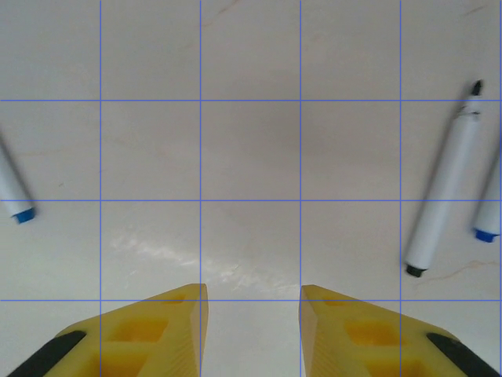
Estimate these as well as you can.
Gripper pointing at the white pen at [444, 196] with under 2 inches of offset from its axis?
Nope
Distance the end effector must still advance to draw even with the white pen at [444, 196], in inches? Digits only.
2.2
